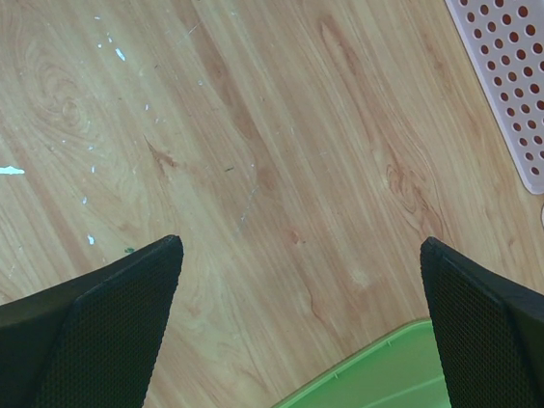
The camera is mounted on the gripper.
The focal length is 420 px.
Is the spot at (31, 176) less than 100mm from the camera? No.
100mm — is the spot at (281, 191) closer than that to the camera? No.
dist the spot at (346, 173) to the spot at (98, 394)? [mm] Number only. 257
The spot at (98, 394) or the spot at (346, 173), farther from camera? spot at (346, 173)
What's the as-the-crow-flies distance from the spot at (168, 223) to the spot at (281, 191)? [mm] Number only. 84
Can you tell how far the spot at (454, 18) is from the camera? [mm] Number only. 338
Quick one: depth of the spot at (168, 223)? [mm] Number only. 300
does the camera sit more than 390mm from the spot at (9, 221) No.
